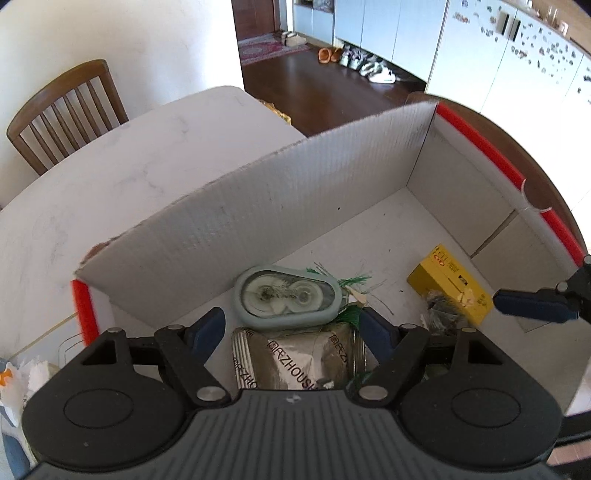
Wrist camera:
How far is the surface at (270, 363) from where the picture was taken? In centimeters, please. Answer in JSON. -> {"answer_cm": 15.9}
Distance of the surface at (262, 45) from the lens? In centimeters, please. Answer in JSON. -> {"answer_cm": 212.5}
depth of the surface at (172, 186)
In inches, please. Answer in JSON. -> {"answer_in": 11.1}
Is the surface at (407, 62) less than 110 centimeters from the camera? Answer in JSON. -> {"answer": false}
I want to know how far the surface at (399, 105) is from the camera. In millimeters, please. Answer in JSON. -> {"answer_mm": 1616}
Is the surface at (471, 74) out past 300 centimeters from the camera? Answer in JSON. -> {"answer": false}
